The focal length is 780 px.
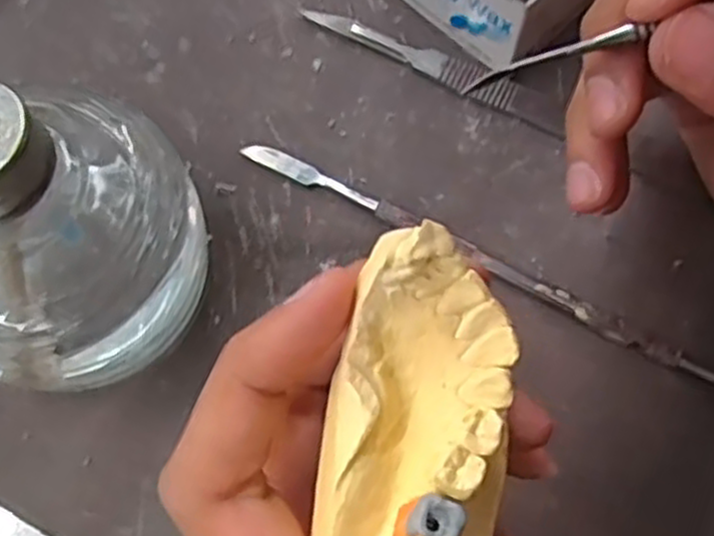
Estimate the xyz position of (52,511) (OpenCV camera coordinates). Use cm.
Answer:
(-7.8, 6.2, 19.7)

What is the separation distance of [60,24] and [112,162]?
95mm

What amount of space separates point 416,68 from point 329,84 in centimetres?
2.7

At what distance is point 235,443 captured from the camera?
124 millimetres

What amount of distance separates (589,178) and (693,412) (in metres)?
0.080

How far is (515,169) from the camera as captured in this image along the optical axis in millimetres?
236

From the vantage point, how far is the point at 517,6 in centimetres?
21.8

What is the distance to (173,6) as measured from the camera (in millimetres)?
256

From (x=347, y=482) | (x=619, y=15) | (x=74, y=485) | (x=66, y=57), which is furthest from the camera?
(x=66, y=57)

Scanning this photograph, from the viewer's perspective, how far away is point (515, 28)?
8.86 inches

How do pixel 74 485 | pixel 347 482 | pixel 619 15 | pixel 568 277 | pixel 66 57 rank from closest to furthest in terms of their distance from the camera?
pixel 347 482 < pixel 619 15 < pixel 74 485 < pixel 568 277 < pixel 66 57

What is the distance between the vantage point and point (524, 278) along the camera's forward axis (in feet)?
0.721

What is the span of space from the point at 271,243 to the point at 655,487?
0.125 metres

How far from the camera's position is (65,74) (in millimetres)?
243

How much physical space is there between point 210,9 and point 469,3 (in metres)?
0.084

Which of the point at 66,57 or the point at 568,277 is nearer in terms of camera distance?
the point at 568,277

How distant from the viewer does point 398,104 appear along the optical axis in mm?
244

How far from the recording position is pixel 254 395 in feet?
0.413

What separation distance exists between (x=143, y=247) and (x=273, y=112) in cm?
7.6

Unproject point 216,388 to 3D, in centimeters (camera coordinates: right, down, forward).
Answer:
(-2.3, 1.9, 12.6)

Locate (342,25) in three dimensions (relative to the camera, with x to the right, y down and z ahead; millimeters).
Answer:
(-4, -77, 252)

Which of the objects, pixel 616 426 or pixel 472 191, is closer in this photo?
pixel 616 426
